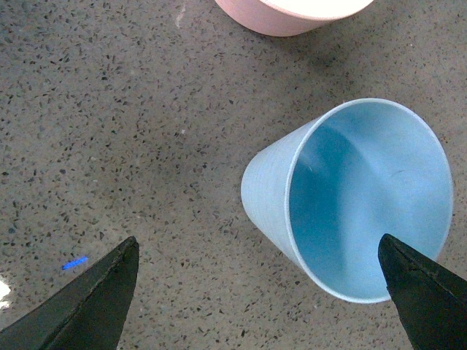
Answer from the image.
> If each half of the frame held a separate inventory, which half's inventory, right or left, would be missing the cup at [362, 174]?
left
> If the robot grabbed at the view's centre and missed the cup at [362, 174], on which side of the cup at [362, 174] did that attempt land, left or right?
left
